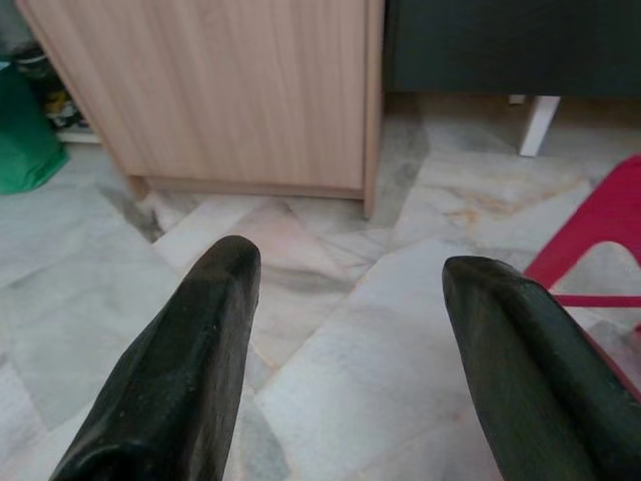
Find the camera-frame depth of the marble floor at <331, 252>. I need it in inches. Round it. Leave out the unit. 33
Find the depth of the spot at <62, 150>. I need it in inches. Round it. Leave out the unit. 43
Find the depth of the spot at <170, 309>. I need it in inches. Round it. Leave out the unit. 3
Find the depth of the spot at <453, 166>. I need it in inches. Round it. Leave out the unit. 39
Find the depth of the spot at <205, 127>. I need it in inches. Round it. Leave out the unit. 30
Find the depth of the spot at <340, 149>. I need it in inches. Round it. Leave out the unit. 30
